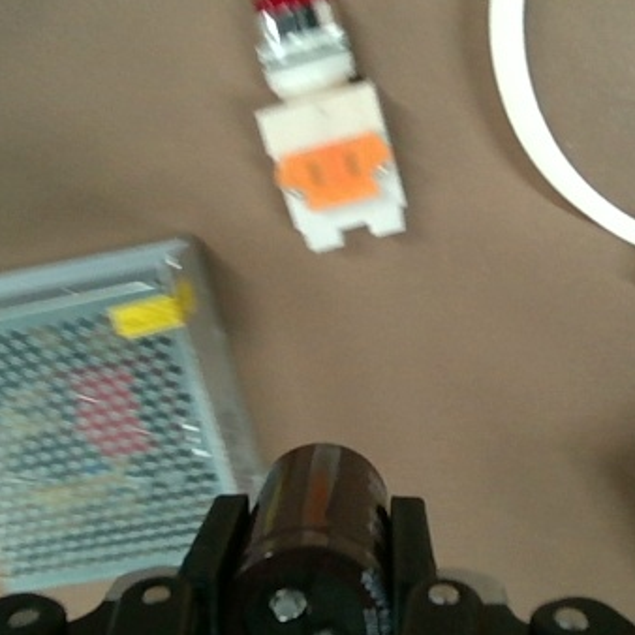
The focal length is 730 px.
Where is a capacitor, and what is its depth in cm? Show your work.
Position in the image: (309, 630)
Edge pixels: (237, 572), (386, 572)
Size in pixels = 386 - 237 = 149 px
True size ≈ 2.6 cm
Distance = focal length · true size / size in pixels = 730 · 2.6 / 149 = 12.7 cm
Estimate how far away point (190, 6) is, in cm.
24.0
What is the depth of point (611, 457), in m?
0.29
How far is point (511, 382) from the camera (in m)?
0.28
